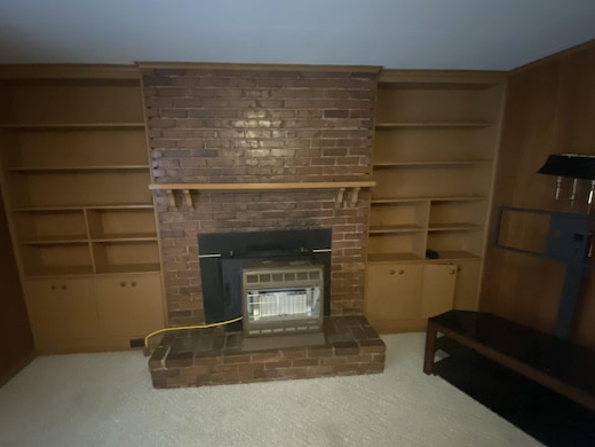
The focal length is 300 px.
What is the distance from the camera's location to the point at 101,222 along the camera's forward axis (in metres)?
2.68

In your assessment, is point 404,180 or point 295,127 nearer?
point 295,127

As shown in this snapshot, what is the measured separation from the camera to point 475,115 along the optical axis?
117 inches

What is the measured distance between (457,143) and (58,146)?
363 cm

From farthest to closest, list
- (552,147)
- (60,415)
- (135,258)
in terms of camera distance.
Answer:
(135,258)
(552,147)
(60,415)

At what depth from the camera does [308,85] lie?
2447mm

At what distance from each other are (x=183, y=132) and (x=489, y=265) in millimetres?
2940

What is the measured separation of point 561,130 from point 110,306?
3.76 m

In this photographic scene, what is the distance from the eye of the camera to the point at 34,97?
8.04 ft

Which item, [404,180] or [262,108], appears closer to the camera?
[262,108]

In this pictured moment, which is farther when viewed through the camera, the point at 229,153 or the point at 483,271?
the point at 483,271

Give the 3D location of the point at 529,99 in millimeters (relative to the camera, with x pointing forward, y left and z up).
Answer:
(2482, -1814, 967)

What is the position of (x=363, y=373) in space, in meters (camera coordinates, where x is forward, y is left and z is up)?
(2.30, -0.51, -1.17)

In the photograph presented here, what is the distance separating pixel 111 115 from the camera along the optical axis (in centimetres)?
256

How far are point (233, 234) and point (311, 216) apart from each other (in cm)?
69

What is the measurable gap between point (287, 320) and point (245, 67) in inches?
76.5

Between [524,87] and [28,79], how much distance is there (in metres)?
3.85

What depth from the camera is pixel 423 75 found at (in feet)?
8.42

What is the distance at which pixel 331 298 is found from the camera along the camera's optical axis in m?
2.73

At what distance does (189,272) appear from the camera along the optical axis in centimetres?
254

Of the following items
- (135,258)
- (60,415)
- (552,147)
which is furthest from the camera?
(135,258)

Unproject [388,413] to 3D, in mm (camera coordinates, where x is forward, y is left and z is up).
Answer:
(1933, -593, -1246)

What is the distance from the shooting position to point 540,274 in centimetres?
240
